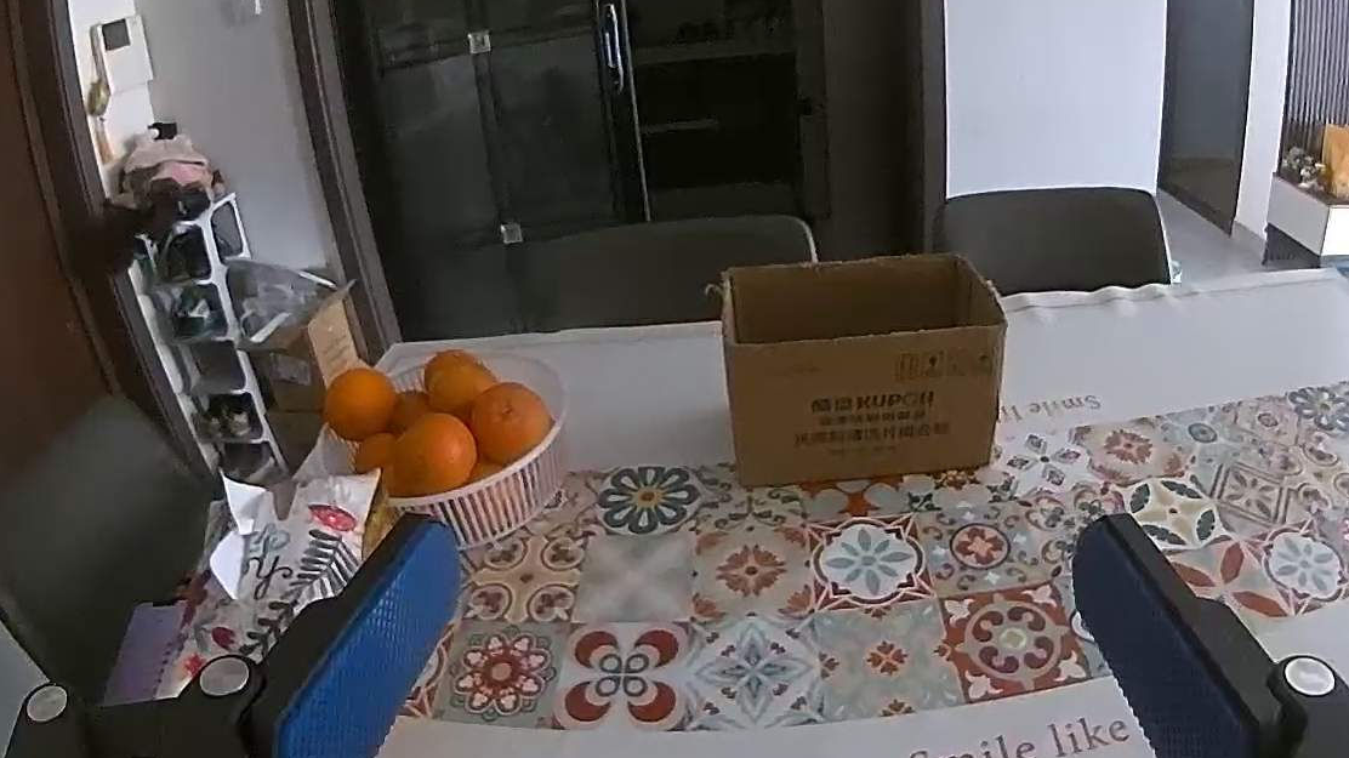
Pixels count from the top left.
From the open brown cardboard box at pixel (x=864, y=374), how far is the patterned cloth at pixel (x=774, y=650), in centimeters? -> They're about 23.1 centimeters apart.
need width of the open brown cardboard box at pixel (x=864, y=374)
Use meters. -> Probably around 0.230 meters.
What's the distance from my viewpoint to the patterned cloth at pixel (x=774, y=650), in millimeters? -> Estimated at 491 millimeters.
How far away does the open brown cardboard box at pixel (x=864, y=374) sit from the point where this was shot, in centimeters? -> 60.0 centimeters or so.
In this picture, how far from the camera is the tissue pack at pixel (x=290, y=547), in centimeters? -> I'd estimate 38.3 centimeters.
